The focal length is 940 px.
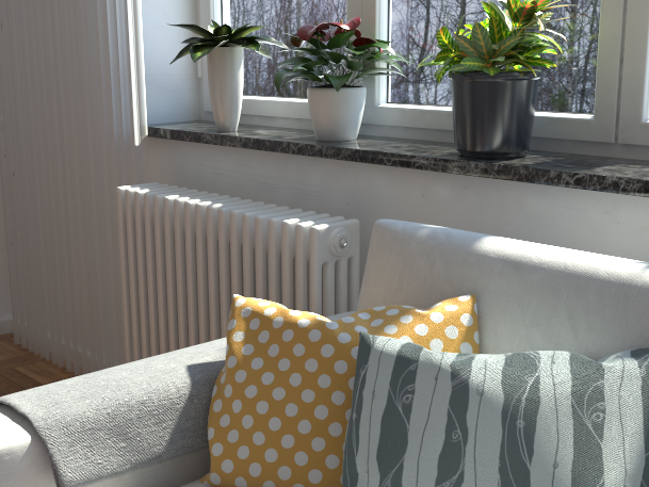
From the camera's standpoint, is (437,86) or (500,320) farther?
(437,86)

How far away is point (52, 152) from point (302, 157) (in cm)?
122

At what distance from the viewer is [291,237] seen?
7.24ft

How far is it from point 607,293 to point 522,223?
0.52m

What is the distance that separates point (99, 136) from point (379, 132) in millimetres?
996

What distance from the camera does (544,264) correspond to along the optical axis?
61.9 inches

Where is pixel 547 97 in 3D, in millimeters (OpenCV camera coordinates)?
(507, -333, 2195)

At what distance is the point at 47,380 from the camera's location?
11.0ft

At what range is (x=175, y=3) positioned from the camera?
3.00 metres

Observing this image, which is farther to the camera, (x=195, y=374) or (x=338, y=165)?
(x=338, y=165)

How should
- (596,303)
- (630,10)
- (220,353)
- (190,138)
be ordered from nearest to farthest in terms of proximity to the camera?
(596,303), (220,353), (630,10), (190,138)

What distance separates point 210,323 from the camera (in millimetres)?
2479

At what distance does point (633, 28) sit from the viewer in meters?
1.98

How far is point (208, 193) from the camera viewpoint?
2.64 m

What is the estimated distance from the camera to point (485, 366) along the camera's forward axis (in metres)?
1.37

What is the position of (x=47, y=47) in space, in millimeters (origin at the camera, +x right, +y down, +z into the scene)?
(-947, -670, 3202)

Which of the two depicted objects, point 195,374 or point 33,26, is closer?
point 195,374

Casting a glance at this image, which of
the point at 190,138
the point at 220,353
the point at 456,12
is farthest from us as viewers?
the point at 190,138

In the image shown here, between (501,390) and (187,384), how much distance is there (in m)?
0.58

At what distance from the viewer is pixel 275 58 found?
286 centimetres

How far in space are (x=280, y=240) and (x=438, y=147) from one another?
1.43 feet

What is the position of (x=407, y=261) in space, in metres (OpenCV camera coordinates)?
(0.15, 0.03, 1.76)

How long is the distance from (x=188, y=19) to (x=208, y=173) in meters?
0.59
